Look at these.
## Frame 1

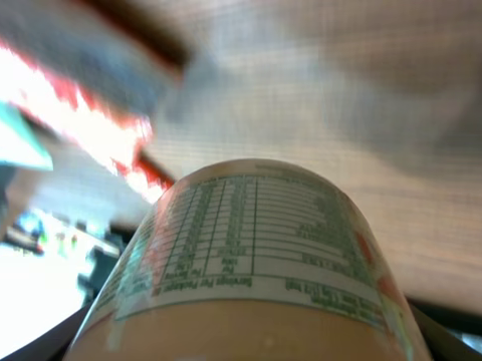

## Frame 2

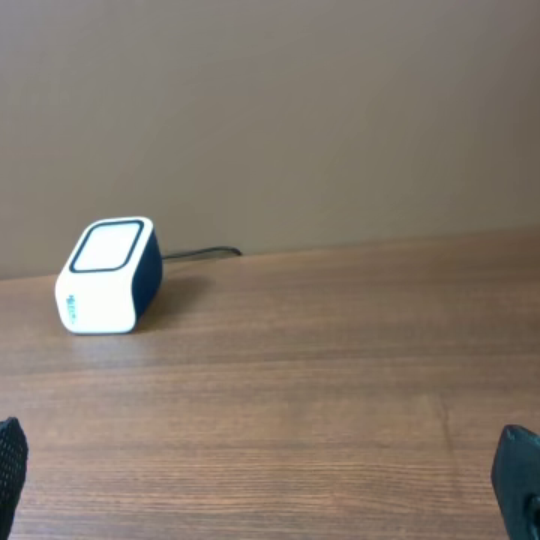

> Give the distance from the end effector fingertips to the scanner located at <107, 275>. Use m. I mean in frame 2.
0.44m in a straight line.
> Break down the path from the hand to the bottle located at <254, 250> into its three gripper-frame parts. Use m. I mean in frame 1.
The fingertips need to go 0.00m right, 0.03m up and 0.02m back.
